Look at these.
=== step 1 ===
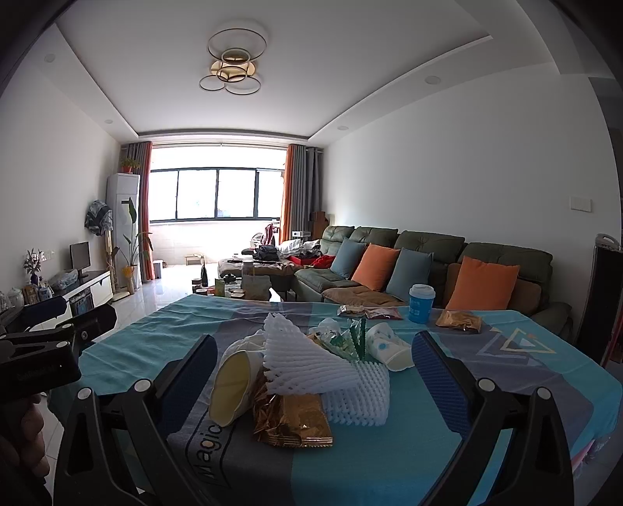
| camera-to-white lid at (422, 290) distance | 0.5m |
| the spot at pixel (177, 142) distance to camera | 3.1m |
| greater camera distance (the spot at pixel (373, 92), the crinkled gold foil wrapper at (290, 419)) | The spot at pixel (373, 92) |
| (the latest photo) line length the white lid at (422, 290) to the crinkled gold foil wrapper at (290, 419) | 0.4m |
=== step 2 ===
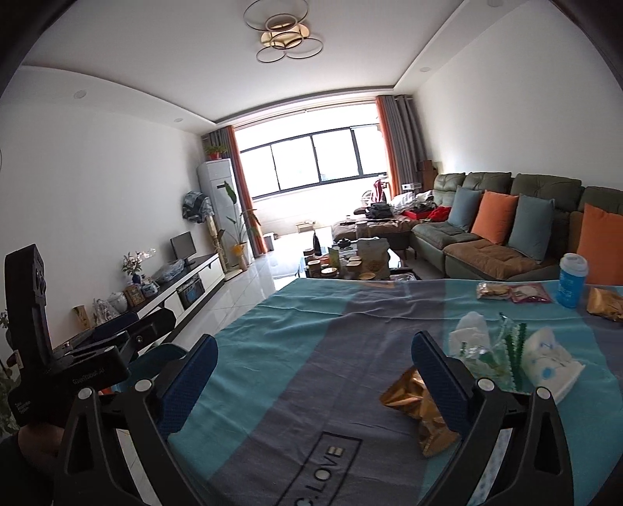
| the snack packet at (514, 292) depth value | 0.3m |
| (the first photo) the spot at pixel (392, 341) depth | 0.3m |
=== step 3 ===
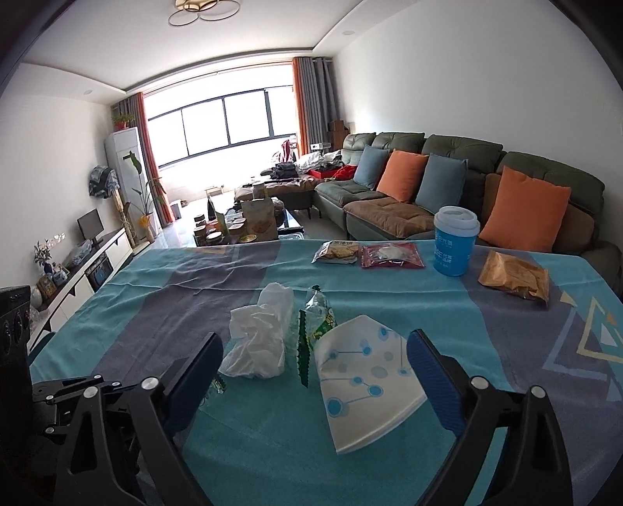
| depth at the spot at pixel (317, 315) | 0.2m |
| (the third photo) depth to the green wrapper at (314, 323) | 0.2m |
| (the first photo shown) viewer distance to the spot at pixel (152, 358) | 0.3m |
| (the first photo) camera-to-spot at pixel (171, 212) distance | 4.4m |
